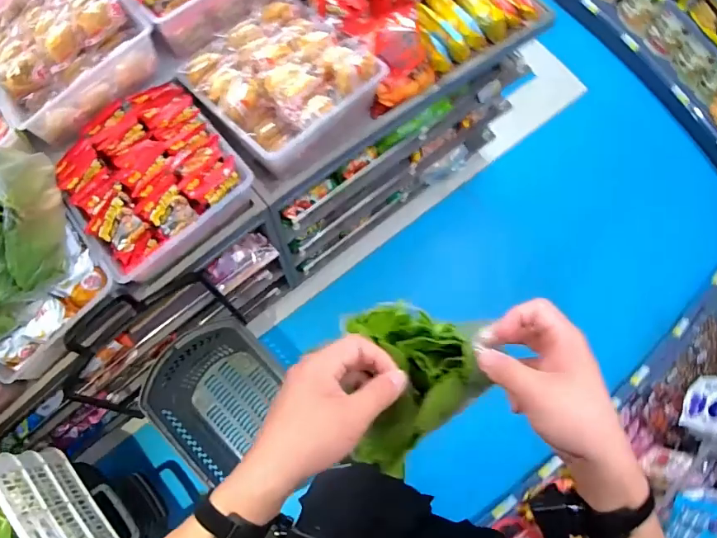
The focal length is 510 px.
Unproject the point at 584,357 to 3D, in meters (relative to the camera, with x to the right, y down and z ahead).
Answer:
(0.177, 0.066, 0.363)

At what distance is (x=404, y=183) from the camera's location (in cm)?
152.1

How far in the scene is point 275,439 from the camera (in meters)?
0.377

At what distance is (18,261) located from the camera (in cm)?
63.0

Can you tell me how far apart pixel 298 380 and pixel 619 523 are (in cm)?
29.3

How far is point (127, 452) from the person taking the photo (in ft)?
5.169

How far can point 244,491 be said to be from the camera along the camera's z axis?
36.4cm

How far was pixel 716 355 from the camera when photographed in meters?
1.461

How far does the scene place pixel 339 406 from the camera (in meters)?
0.379

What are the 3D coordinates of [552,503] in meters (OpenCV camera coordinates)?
(0.166, 0.190, 0.367)

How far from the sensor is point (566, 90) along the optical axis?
1950 mm

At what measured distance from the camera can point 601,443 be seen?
0.336 metres

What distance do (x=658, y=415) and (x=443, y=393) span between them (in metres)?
1.290

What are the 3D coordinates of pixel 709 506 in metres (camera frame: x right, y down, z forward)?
(0.800, 0.500, 0.834)
